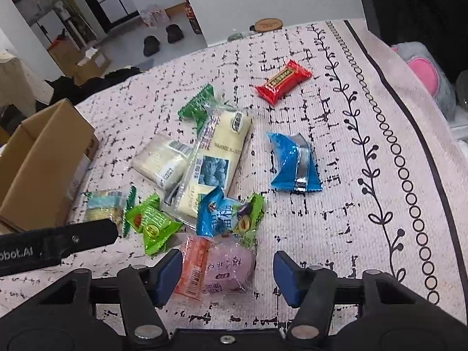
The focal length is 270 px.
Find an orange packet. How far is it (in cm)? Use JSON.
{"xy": [193, 266], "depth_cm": 21.0}
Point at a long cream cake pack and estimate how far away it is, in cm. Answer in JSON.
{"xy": [217, 159], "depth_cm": 25.3}
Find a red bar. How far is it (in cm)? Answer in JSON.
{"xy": [283, 80], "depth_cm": 28.9}
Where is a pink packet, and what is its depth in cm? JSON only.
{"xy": [229, 266], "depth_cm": 19.3}
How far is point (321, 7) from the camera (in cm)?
105.3
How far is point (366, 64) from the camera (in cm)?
27.3
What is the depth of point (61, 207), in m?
0.30
